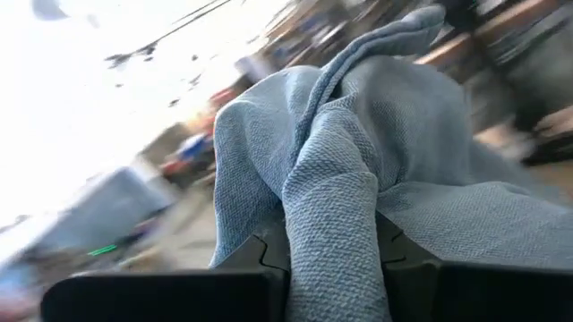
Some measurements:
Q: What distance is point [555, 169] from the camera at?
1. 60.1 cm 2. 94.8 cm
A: 1
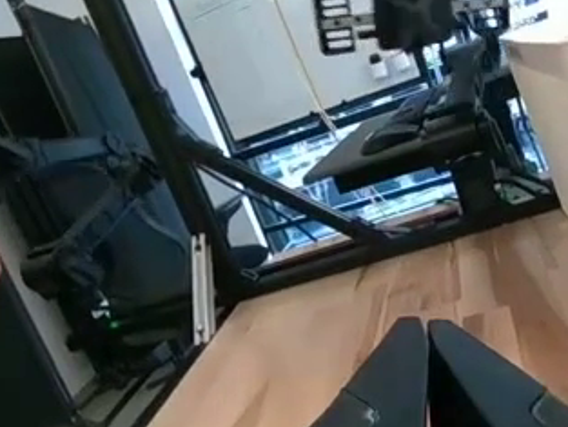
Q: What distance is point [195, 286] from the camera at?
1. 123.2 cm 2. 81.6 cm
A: 2
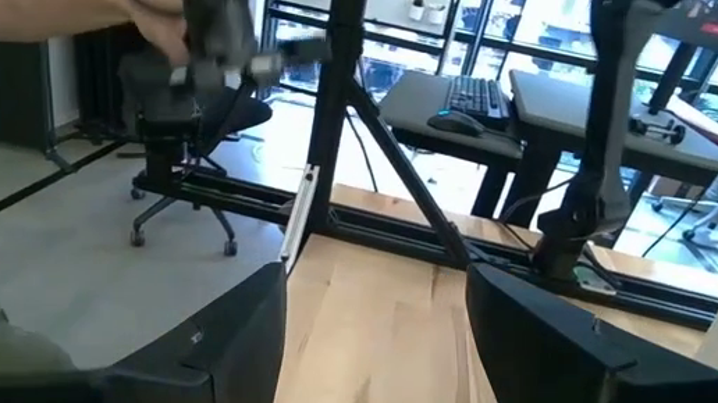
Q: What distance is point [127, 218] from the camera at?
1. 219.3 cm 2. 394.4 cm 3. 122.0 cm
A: 1
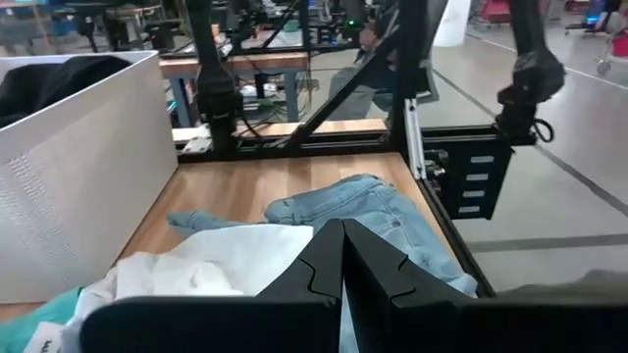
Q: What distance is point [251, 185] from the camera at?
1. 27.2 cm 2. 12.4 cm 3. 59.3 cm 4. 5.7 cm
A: 3
